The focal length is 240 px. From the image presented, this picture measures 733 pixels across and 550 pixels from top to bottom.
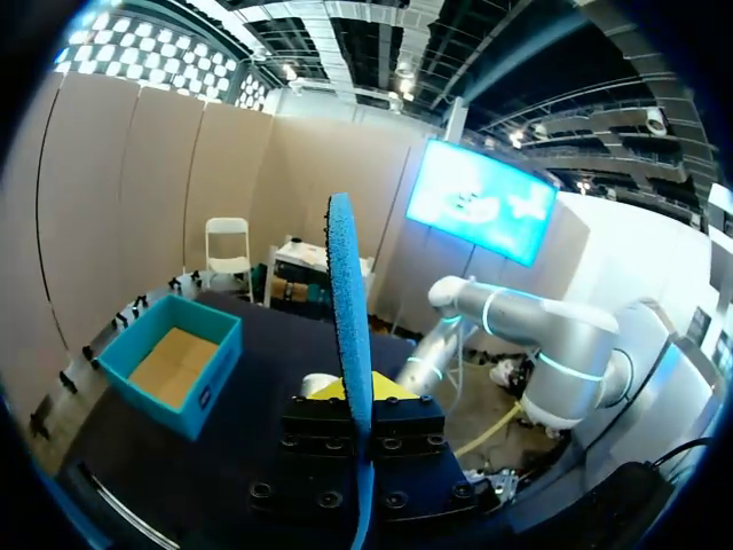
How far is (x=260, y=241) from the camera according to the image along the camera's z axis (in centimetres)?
239.1

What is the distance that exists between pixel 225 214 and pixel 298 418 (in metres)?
2.578

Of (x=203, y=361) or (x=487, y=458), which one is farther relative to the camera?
(x=487, y=458)

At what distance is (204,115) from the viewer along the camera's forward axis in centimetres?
142.4

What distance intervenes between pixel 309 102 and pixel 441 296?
20.208 ft

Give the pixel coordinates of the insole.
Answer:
(347,298)

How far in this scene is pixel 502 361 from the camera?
2.227 metres

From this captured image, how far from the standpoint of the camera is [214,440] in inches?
15.80

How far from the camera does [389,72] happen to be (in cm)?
343.7

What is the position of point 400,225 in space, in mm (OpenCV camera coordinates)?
(319, -499, 2121)

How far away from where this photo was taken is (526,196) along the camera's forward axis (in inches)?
53.97

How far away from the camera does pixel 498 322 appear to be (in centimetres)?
40.3

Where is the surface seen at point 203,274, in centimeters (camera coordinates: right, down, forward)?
(-176.2, -6.9, 222.5)

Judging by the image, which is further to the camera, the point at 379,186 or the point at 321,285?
the point at 379,186

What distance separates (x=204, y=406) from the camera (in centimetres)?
43.1

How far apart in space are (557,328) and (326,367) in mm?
695

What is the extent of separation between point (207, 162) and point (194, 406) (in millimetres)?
2203
